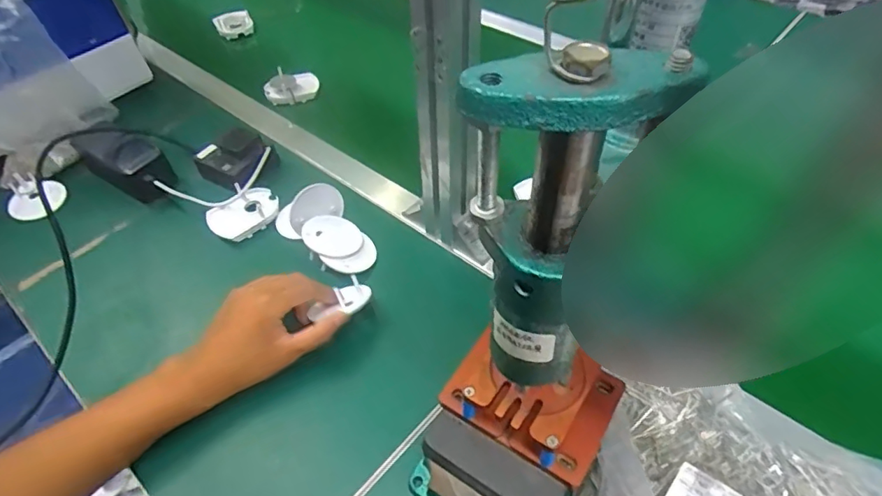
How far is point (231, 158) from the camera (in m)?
0.642
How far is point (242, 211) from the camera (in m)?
0.608
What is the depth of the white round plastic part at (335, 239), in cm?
56.8
